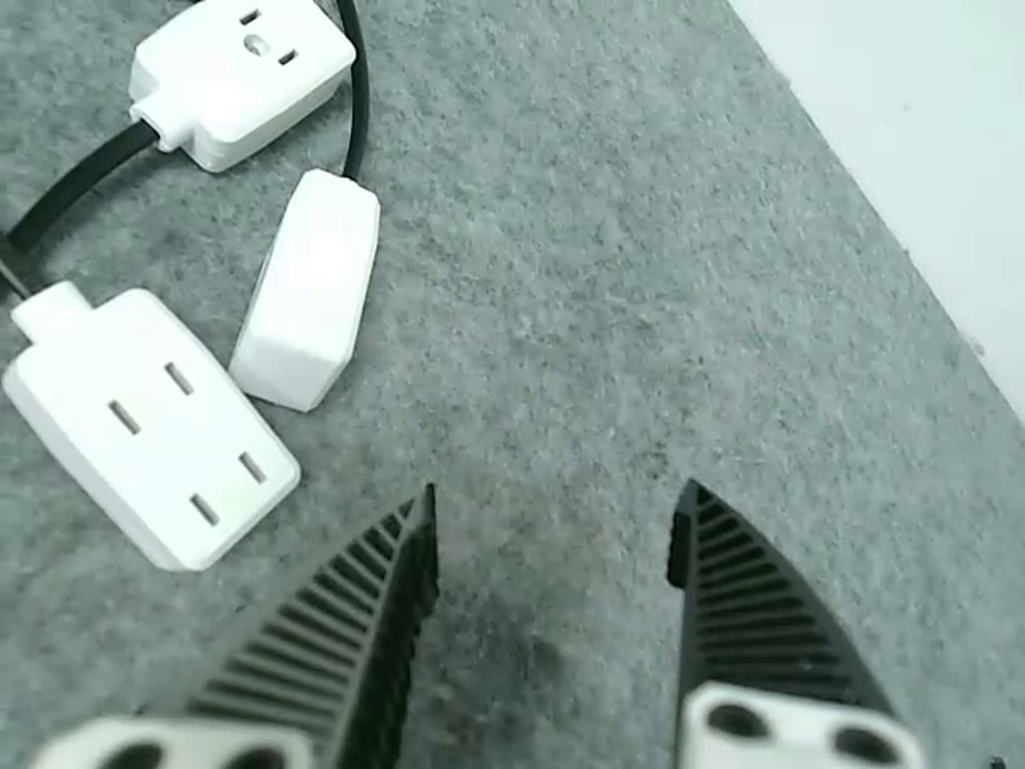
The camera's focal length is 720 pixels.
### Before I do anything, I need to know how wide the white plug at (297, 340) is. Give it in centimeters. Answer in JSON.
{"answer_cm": 2.2}

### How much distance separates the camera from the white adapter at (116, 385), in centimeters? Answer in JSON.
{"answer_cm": 13.0}

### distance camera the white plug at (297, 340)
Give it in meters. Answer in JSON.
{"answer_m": 0.146}

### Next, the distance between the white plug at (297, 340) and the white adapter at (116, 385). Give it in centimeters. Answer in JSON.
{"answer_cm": 3.3}

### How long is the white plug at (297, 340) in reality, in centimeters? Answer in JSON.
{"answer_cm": 5.4}

